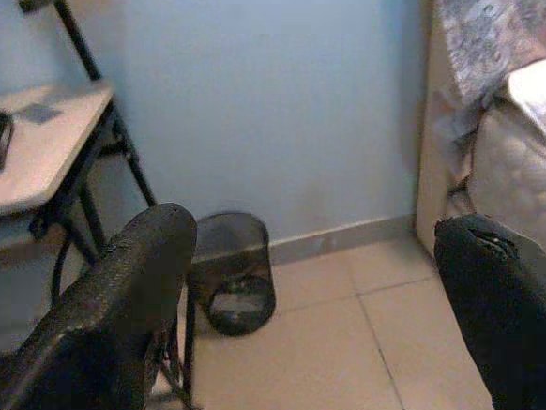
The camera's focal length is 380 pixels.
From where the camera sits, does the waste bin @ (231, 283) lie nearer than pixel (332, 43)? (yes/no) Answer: No.
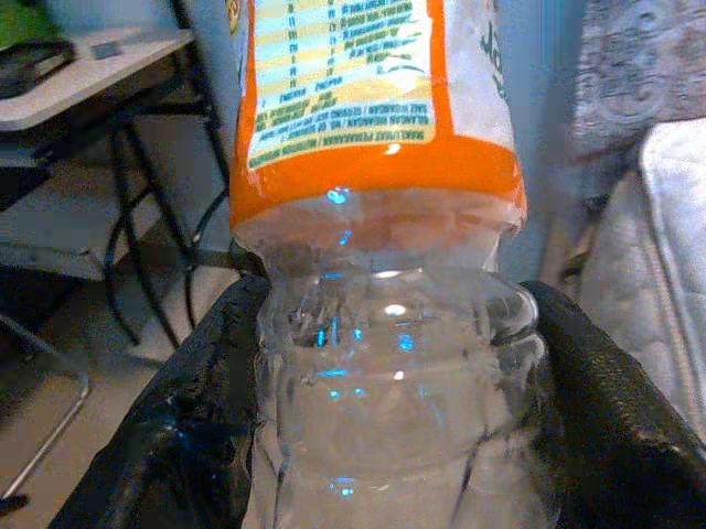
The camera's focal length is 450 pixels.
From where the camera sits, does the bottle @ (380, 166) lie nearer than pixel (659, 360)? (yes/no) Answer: Yes.
